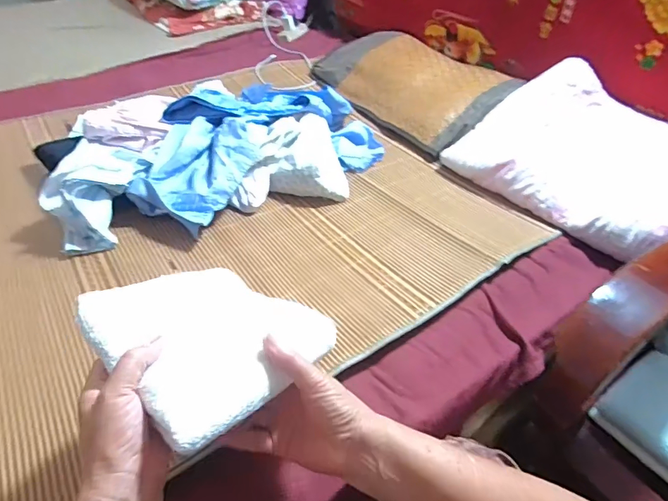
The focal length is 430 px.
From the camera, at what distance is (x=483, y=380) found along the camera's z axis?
1.807 feet

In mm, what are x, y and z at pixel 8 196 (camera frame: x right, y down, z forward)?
(-621, -104, 832)

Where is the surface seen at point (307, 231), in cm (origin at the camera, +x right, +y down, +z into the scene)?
(-4.6, -3.4, 76.8)

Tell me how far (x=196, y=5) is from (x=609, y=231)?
1.55 meters

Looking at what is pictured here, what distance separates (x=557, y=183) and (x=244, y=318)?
0.62m

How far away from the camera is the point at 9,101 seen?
3.798ft

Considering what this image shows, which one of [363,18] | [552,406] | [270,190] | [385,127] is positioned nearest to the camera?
[552,406]

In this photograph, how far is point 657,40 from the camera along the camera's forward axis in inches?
32.69

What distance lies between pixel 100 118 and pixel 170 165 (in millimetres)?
226

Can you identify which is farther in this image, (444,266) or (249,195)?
(249,195)

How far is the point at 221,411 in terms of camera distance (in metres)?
0.33

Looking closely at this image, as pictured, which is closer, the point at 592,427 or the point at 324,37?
the point at 592,427

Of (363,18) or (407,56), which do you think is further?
(363,18)

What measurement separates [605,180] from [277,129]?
61.0cm

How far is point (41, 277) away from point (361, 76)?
0.91 meters

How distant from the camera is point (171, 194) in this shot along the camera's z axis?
765 mm

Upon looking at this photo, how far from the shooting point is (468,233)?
0.75 meters

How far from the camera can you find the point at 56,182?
69.2cm

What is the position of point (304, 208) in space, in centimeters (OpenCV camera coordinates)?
(-5.6, -7.9, 81.8)

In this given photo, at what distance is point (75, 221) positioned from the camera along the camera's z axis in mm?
690

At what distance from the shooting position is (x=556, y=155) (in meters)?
0.82

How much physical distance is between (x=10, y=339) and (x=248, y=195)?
0.41 metres

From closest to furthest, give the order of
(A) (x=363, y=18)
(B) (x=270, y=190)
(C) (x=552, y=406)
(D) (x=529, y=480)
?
(D) (x=529, y=480), (C) (x=552, y=406), (B) (x=270, y=190), (A) (x=363, y=18)
